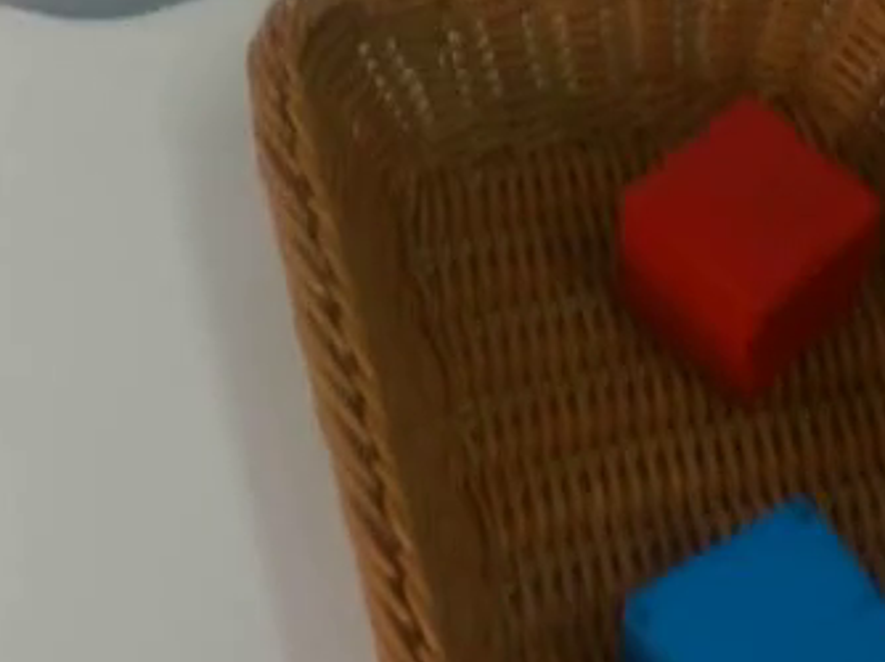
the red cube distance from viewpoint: 16 inches
